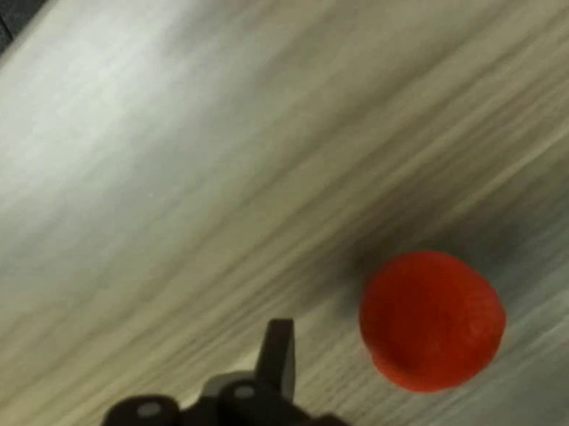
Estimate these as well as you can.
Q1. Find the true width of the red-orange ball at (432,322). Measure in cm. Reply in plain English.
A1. The red-orange ball at (432,322) has a width of 4.2cm.

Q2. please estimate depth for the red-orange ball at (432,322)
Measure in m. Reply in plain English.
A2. The distance between the lens and the red-orange ball at (432,322) is 0.152m.

